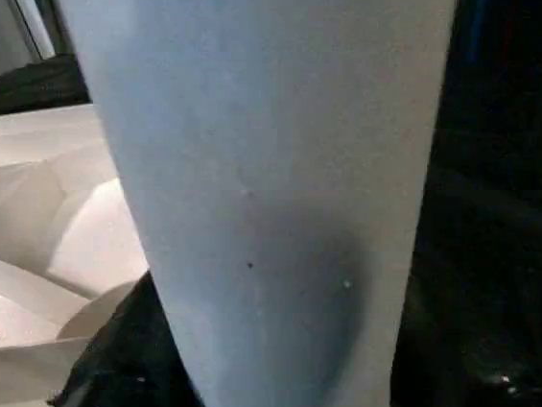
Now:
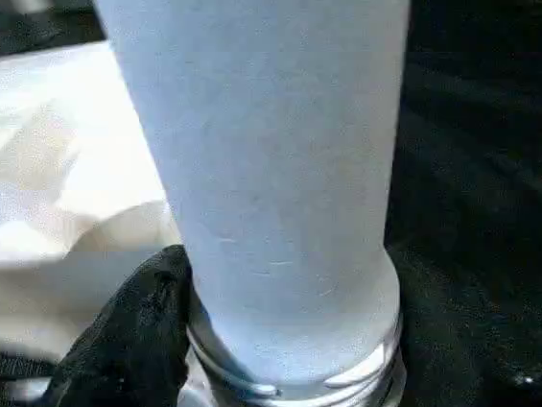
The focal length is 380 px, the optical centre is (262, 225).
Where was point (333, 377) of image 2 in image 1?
out of view
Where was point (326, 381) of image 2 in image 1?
out of view
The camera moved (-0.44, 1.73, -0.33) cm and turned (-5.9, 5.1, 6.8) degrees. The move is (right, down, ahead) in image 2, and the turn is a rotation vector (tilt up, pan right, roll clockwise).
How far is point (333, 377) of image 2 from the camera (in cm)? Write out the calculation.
Match in image 1: out of view, so can't triangulate
Depth: about 8.1 cm
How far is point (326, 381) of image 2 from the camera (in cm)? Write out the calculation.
Match in image 1: out of view, so can't triangulate
Depth: about 8.1 cm
